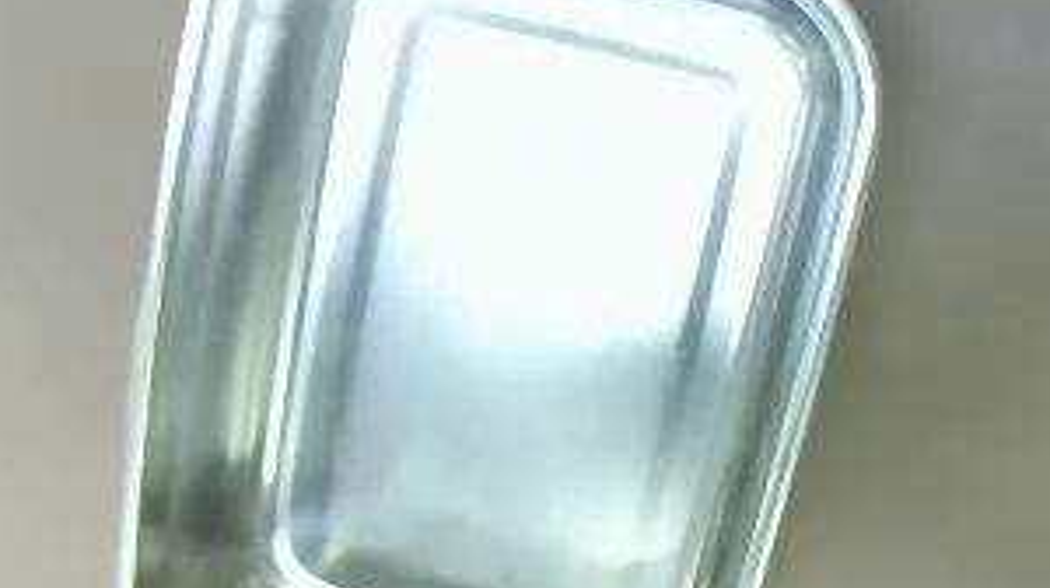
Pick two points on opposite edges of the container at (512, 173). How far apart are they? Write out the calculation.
True size ≈ 13.7 cm
Edge pixels: (149, 278), (803, 432)
Apparent size = √((803 - 149)² + (432 - 278)²) = 672 px
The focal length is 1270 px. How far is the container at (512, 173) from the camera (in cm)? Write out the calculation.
Depth = focal length × true size / apparent size = 1270 × 13.7 / 672 = 25.9 cm
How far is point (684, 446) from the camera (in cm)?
28.0
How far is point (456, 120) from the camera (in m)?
0.272
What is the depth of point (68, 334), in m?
0.295
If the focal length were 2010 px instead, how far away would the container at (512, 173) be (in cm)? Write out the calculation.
Depth = focal length × true size / apparent size = 2010 × 13.7 / 672 = 41.0 cm
